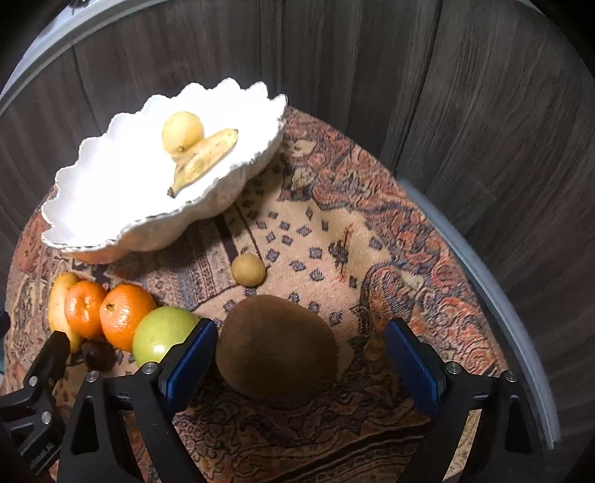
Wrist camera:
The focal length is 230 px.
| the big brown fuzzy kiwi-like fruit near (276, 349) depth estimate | 93mm |
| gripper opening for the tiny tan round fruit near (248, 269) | 24mm |
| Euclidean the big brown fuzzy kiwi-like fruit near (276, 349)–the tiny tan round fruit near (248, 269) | 65mm |
